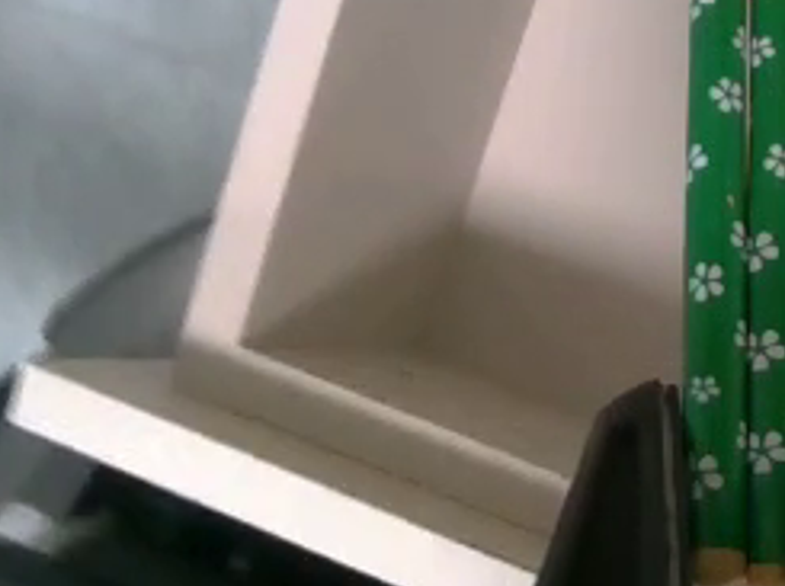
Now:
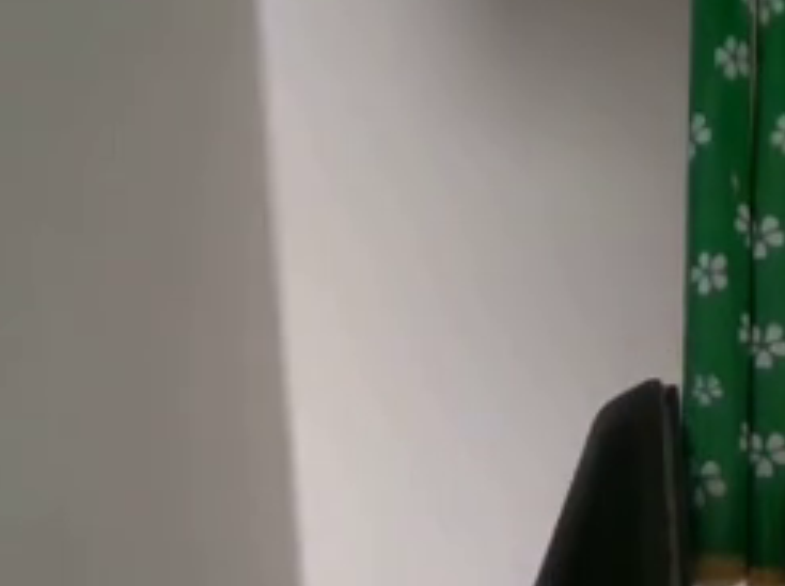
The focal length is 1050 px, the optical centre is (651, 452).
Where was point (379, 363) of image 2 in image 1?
[590, 21]
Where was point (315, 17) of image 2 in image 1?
out of view
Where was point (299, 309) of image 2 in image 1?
out of view
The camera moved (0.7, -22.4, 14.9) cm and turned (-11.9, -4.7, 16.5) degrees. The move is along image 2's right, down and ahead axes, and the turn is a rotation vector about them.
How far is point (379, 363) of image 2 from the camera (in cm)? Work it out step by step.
Same point in image 1: (590, 21)
Lens distortion: small
Corrected for the turn = (590, 21) rotated by (11.9, 4.7, -16.5) degrees = (507, -227)
Shift in y = -227 - 363 = -590 px
Pixels from centre = -227 - 452 = -679 px
Depth = (focal length × move down - pixels from centre × move ahead) / shift = (1050 × (-22.4) - (-679) × 14.9) / (-590) = (-23520 - (-10117.1)) / (-590) = -13402.9 / (-590) = 22.7 cm
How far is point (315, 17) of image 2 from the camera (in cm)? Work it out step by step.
Same point in image 1: out of view, so can't triangulate
Depth ≈ 20.0 cm
